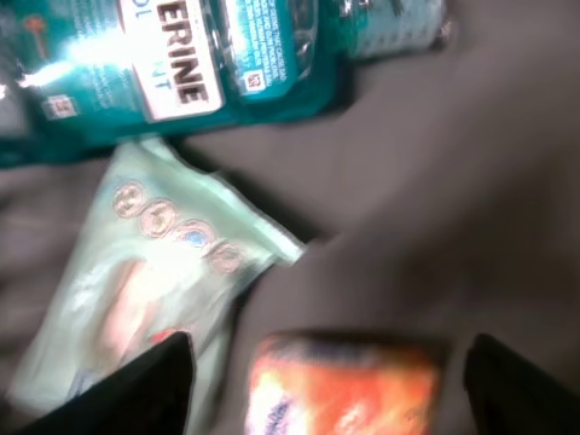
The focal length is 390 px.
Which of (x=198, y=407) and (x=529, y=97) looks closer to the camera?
(x=529, y=97)

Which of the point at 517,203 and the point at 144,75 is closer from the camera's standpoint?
the point at 144,75

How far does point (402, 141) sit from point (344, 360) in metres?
0.095

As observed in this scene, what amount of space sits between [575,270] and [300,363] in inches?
5.21

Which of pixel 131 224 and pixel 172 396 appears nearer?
pixel 172 396

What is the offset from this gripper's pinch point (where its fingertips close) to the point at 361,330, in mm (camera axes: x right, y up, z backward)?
(24, -17, -81)

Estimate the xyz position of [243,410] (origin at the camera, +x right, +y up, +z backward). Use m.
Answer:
(-0.021, -0.088, -0.182)

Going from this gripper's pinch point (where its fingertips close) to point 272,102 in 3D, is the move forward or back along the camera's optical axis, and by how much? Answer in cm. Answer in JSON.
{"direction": "forward", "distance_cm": 3.9}

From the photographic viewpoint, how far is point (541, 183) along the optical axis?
0.164m

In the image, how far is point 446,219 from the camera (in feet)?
0.550

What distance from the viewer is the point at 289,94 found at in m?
0.133

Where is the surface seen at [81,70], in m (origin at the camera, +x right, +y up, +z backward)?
(-0.066, 0.047, -0.131)

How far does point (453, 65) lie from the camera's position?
0.158 meters

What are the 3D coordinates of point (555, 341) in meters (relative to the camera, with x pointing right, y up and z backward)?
(0.125, -0.059, -0.172)

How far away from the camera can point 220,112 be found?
14.0cm

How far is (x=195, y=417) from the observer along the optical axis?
0.183 metres

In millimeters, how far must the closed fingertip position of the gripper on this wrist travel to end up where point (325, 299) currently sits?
80

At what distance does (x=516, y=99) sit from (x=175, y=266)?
0.156m

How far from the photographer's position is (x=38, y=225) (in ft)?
0.575

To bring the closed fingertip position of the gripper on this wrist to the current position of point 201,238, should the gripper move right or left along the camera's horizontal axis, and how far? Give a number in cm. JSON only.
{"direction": "left", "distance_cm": 4.1}

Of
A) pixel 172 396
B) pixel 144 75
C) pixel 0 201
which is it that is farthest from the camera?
pixel 0 201

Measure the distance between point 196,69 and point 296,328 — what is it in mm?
113

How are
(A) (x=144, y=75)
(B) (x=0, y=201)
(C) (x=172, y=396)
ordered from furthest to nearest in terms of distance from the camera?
(B) (x=0, y=201)
(A) (x=144, y=75)
(C) (x=172, y=396)

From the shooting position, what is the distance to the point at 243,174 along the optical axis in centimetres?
16.9

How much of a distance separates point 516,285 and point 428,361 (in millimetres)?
54

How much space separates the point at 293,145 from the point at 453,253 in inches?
3.37

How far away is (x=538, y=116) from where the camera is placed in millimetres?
160
